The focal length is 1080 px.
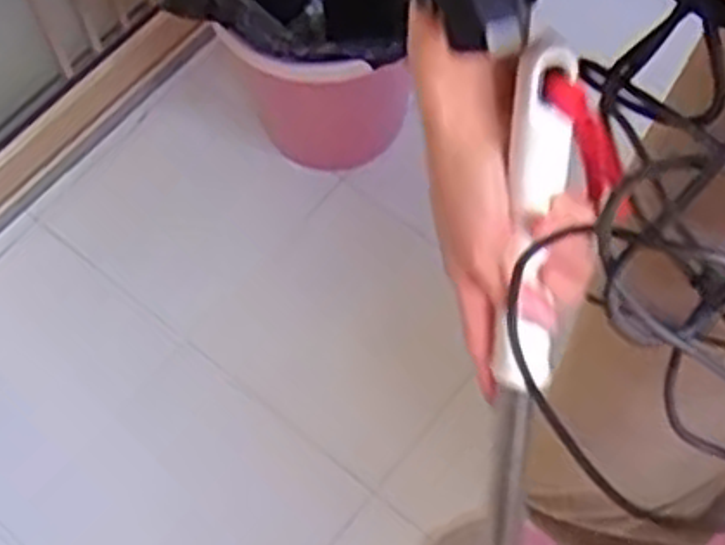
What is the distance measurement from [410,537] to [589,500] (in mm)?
376

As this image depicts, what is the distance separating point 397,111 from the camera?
1368 millimetres

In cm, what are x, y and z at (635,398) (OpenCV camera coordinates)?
(18.4, 8.5, 72.6)

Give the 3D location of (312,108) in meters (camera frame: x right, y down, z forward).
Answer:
(-0.060, -0.198, 1.287)

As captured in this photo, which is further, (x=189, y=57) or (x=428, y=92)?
(x=189, y=57)

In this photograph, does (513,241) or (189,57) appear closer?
(513,241)

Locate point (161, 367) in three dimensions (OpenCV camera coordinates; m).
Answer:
(-0.262, 0.124, 1.407)

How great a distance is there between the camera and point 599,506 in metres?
0.842

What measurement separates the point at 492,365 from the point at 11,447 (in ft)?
3.130

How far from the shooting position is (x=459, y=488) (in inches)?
47.16

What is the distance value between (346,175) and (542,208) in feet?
3.122

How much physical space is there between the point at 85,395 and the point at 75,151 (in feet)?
1.037

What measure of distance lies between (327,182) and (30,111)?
386mm

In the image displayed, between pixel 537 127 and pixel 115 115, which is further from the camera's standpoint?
pixel 115 115

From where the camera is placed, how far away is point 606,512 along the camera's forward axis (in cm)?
84.6

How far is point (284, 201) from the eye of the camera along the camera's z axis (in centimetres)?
142.9

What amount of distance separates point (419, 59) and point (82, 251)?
991 millimetres

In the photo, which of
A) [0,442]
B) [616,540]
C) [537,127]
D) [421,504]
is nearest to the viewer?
[537,127]

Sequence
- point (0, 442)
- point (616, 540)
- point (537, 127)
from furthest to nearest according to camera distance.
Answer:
point (0, 442) → point (616, 540) → point (537, 127)

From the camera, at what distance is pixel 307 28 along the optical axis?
1.343 metres

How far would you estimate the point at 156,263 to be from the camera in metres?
1.414

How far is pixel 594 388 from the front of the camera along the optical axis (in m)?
0.746

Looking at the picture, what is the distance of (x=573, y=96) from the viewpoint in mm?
477
